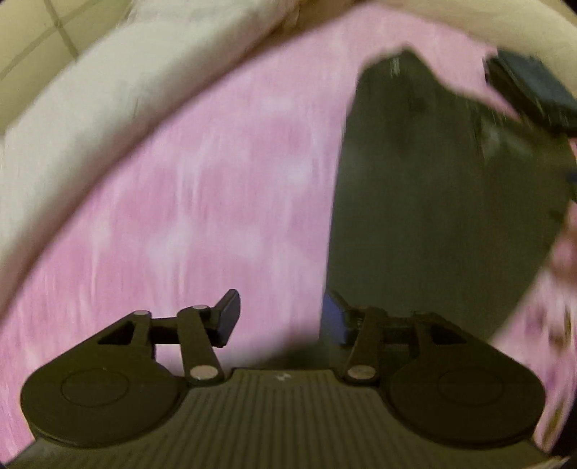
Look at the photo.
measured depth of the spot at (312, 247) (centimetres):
29.0
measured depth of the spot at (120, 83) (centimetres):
34.1
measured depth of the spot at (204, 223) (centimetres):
32.3
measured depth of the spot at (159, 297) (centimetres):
28.5
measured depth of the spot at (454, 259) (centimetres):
26.4
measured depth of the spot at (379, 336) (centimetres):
8.0
